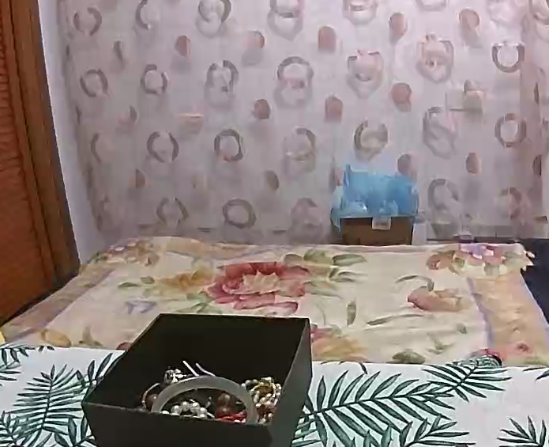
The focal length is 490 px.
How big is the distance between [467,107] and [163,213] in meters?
1.493

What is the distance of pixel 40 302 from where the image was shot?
118.8 centimetres

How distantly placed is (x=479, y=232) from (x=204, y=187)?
1278 millimetres

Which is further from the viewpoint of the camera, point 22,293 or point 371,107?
point 371,107

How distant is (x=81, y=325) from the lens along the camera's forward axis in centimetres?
105.0

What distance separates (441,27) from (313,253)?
4.020 feet

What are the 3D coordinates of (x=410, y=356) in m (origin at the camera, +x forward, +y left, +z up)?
(0.890, -0.266, -0.248)

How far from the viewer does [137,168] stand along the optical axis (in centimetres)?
229.0

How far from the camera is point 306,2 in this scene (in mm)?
1987

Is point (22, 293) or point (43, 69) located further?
point (43, 69)

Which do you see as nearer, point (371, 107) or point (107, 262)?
point (107, 262)

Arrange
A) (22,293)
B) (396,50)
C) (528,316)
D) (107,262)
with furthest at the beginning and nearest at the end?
(396,50) > (107,262) > (22,293) > (528,316)

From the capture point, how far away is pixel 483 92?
1.933 m

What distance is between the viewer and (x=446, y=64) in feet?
6.389

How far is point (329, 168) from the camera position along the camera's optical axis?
2.177 metres

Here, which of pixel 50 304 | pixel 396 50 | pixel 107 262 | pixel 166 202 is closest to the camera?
pixel 50 304

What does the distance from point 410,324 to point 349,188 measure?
119.0 cm

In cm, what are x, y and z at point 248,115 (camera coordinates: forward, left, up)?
(215.3, 11.1, 48.9)

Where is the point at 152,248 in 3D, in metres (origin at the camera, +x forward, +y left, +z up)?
(1.523, 0.387, -0.075)

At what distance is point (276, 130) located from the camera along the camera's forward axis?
215.9cm

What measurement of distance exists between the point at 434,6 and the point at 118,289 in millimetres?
1707

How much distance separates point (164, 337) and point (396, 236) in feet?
5.446

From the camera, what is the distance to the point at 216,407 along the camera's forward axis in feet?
1.058
